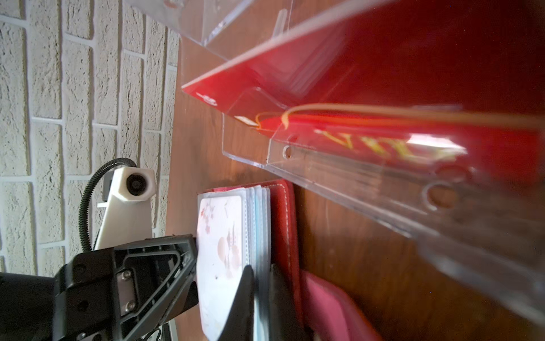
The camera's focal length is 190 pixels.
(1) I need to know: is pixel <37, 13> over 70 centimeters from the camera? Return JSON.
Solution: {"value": false}
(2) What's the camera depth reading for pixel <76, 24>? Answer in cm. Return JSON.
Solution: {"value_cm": 38.3}
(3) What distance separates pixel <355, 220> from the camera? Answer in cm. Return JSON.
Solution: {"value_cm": 7.2}
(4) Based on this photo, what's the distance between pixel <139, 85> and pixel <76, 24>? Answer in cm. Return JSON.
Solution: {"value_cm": 13.8}
